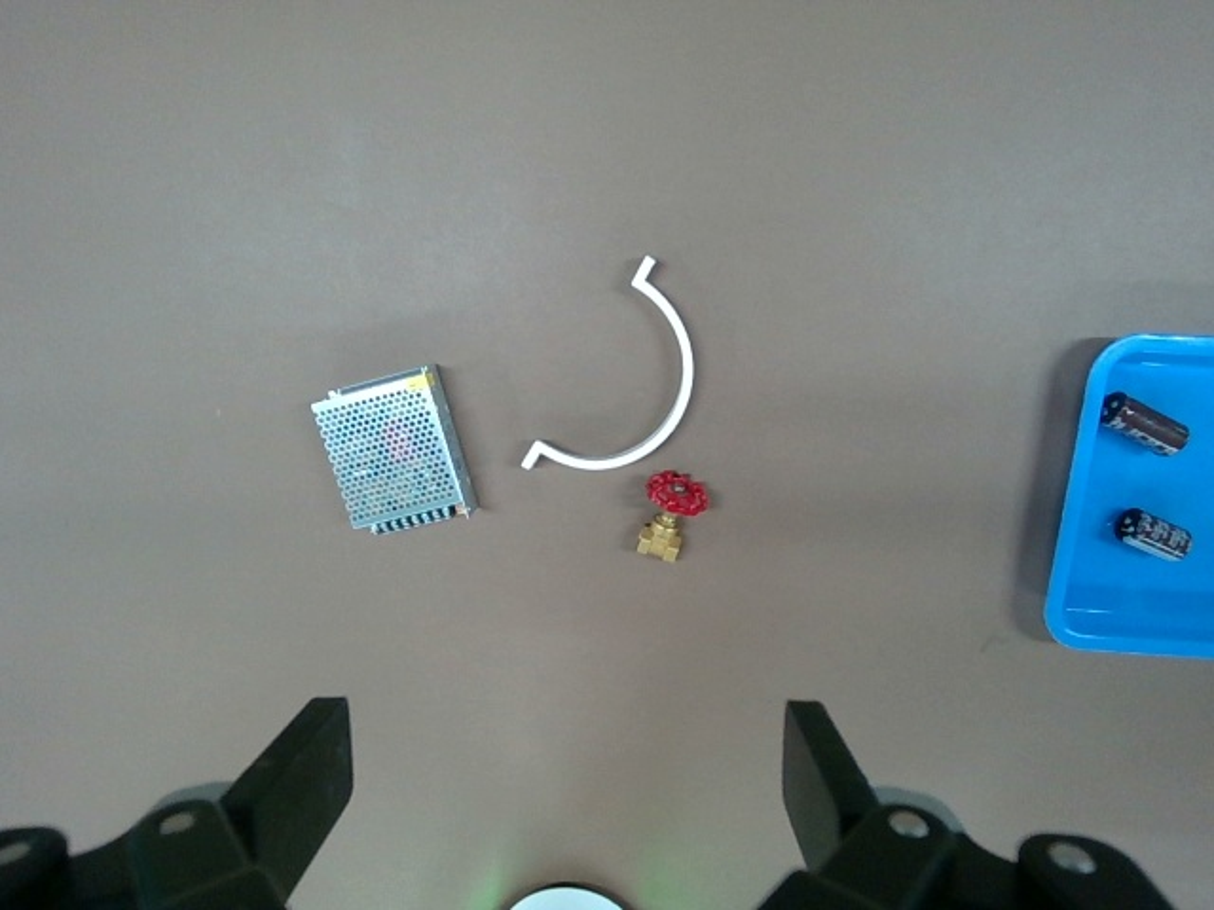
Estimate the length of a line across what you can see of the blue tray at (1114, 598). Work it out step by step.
Real size ~ 26.6 cm
Edge pixels: (1129, 336), (1129, 651)
Size in pixels = 651 - 336 = 315 px
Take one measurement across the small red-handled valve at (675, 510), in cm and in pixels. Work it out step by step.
Real size ~ 7.4 cm
Edge pixels: (668, 560), (681, 474)
Size in pixels = sqrt((681 - 668)**2 + (560 - 474)**2) = 87 px
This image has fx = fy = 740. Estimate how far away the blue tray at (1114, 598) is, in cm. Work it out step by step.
Depth = focal length * real size / size in pixels = 740 * 26.6 / 315 = 62.5 cm
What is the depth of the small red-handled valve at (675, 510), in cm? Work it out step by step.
Depth = focal length * real size / size in pixels = 740 * 7.4 / 87 = 62.9 cm
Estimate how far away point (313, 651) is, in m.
0.678
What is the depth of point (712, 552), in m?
0.641
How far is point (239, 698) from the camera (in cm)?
69.1
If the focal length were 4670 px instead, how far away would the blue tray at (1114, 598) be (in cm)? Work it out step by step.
Depth = focal length * real size / size in pixels = 4670 * 26.6 / 315 = 394.4 cm
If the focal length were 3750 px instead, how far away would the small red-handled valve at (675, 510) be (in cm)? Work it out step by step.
Depth = focal length * real size / size in pixels = 3750 * 7.4 / 87 = 319.0 cm
